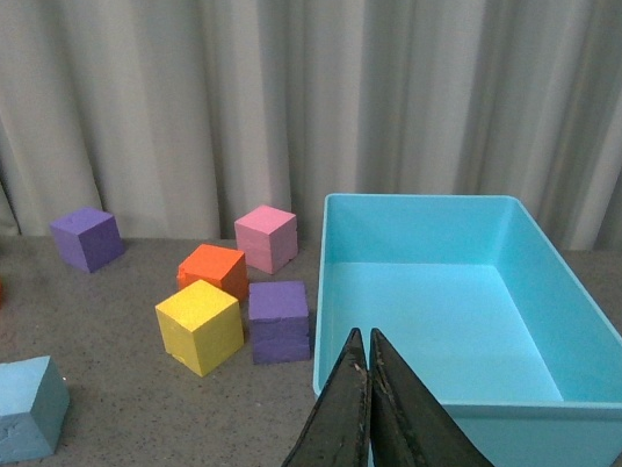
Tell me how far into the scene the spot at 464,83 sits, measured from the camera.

58.8 centimeters

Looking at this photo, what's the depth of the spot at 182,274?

51.9 centimeters

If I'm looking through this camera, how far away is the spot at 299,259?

65.1 centimeters

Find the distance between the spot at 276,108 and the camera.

61.1 centimeters

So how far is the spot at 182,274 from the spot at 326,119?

29.2 centimeters

